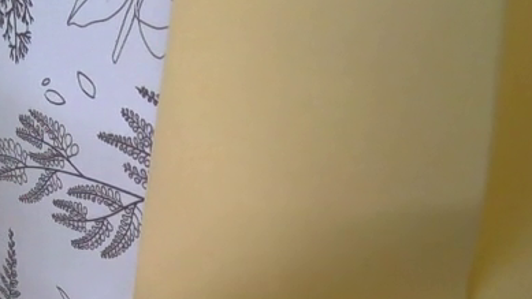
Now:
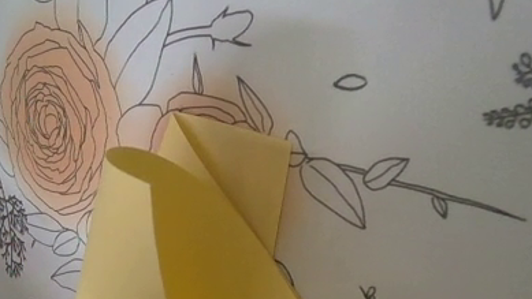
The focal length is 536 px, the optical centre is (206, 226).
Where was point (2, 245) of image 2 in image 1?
[2, 20]
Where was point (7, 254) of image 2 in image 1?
[10, 30]
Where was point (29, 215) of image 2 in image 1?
out of view
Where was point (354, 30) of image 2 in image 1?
out of view
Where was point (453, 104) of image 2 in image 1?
out of view
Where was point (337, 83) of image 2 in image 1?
out of view
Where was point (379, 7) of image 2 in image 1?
out of view
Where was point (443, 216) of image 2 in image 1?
out of view
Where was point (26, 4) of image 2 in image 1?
out of view
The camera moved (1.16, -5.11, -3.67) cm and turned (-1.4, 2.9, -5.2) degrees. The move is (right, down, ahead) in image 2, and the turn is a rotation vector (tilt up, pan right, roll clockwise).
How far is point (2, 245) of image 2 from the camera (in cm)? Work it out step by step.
Match in image 1: (2, 20)
Lens distortion: small
With the camera's turn undone = (2, 20) rotated by (1.4, -2.9, 5.2) degrees = (-11, -19)
Parallax in y = -19 - 245 = -264 px
Pixels from centre = -19 - 226 = -245 px
Depth = (focal length * move down - pixels from centre * move ahead) / parallax = (536 * (-5.11) - (-245) * (-3.67)) / (-264) = (-2738.96 - 899.15) / (-264) = -3638.11 / (-264) = 13.8 cm
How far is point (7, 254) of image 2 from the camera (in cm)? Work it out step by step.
Match in image 1: (10, 30)
Lens distortion: small
With the camera's turn undone = (10, 30) rotated by (1.4, -2.9, 5.2) degrees = (-4, -8)
Parallax in y = -8 - 254 = -262 px
Pixels from centre = -8 - 226 = -234 px
Depth = (focal length * move down - pixels from centre * move ahead) / parallax = (536 * (-5.11) - (-234) * (-3.67)) / (-262) = (-2738.96 - 858.78) / (-262) = -3597.74 / (-262) = 13.7 cm
